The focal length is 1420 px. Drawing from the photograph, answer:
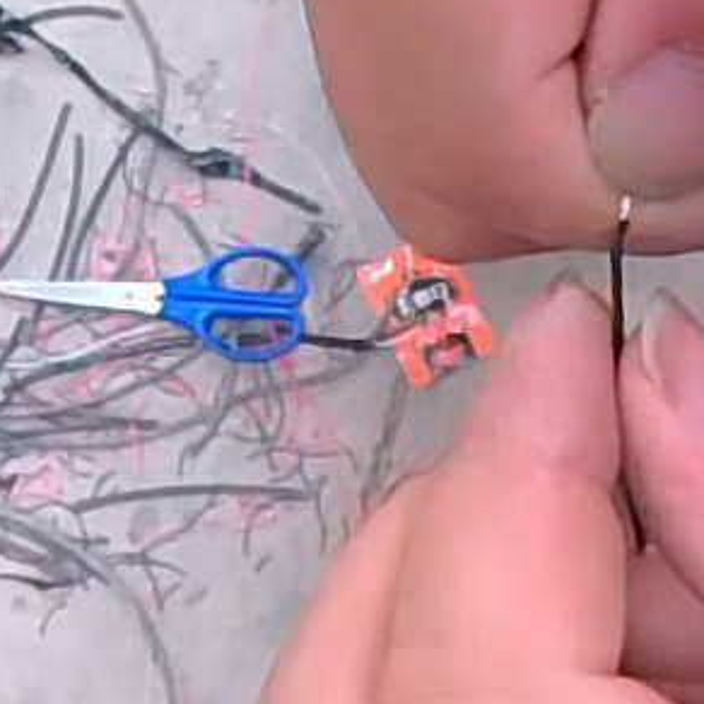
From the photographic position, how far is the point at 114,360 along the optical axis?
0.75 meters

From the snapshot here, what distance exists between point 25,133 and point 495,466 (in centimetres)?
68.3

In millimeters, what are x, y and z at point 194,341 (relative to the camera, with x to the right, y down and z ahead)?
(-83, -6, 745)

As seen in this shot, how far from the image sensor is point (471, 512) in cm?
12.3

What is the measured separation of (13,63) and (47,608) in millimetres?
293

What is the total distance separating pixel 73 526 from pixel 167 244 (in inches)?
6.06

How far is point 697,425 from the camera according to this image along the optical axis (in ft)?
0.43

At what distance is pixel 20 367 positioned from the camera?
0.75 metres

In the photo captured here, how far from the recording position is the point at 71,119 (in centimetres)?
76.8

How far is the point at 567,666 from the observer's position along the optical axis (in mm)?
115

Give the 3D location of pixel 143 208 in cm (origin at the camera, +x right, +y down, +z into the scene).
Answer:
(-11.2, -7.7, 75.8)

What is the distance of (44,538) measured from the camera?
73.2 cm

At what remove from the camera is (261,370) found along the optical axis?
2.435 feet

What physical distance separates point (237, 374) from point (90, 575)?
0.411ft

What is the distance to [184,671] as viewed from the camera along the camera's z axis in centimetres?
72.2

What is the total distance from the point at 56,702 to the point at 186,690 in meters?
0.07

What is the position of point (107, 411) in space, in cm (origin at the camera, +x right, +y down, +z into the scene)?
(-12.8, 3.0, 74.2)
